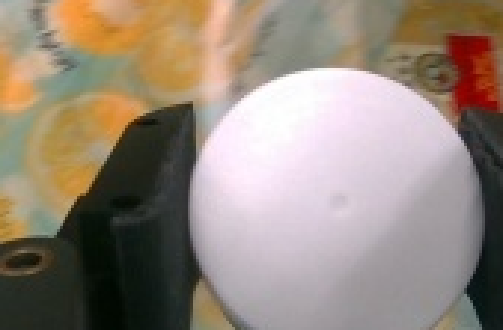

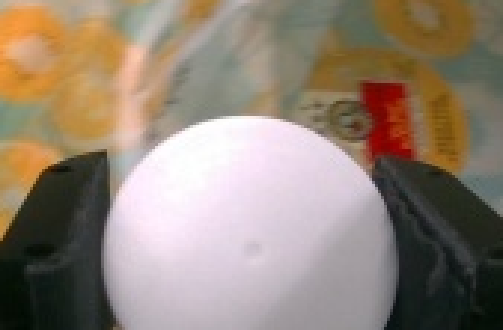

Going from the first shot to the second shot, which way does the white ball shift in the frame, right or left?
left

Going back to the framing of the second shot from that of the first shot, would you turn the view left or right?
right

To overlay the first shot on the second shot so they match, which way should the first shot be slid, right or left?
left

